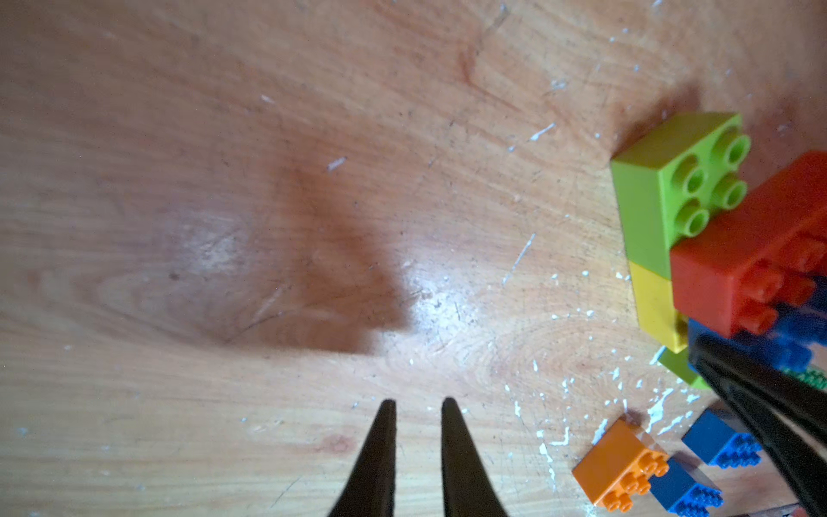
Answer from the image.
### If I tell the robot to shift its gripper leftward in the camera frame, will that help it reach the blue two-by-four plastic brick near (685, 490)? Answer in JSON.
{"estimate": "no"}

### Would a small pan to the left move the blue two-by-four plastic brick near (685, 490) closer to the edge of the picture? Answer in JSON.
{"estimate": "yes"}

### If the lime-green studded plastic brick near (676, 178) and the blue two-by-four plastic brick near (685, 490) swapped places, would the lime-green studded plastic brick near (676, 178) end up farther from the camera than it is now? Answer in JSON.
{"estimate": "yes"}

### If the camera moved only as far as the blue two-by-four plastic brick near (685, 490) is away, would it still fall short of the lime-green studded plastic brick near (676, 178)? Answer in JSON.
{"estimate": "no"}

### If the gripper moved left, as seen from its wrist camera, would that carry it toward the lime-green studded plastic brick near (676, 178)? Answer in JSON.
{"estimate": "no"}

### If the photo is rotated 90 degrees clockwise, which ends up farther right: the blue two-by-four plastic brick near (685, 490) or the lime-green studded plastic brick near (676, 178)? Answer in JSON.
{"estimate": "the lime-green studded plastic brick"}

